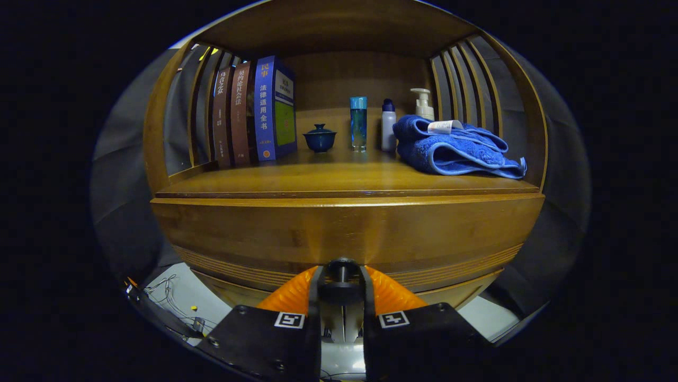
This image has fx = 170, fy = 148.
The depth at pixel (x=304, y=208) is 4.3 inches.
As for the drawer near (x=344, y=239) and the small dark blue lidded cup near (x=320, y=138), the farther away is the small dark blue lidded cup.
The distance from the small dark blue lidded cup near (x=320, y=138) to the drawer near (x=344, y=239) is 10.4 inches.
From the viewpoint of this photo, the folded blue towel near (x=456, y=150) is 5.5 inches away.
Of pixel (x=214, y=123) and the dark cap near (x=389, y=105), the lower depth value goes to pixel (x=214, y=123).
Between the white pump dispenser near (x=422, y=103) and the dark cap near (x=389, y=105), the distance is 3.3 inches.
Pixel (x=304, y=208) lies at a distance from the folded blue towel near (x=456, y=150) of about 6.0 inches.
